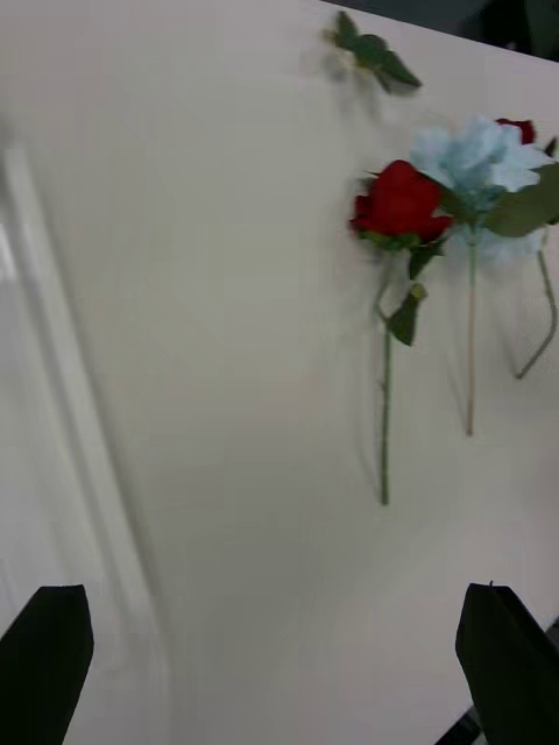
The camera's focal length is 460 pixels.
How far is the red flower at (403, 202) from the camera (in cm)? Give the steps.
Actual size ~ 6.4 cm
Opposite edges: (399, 234), (410, 164)
Apparent size = sqrt((410 - 399)**2 + (234 - 164)**2) = 71 px
Distance from the camera = focal length * actual size / apparent size = 460 * 6.4 / 71 = 41.5 cm
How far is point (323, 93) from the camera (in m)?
0.45
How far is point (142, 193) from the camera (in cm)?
33.9
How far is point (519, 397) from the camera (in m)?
0.55
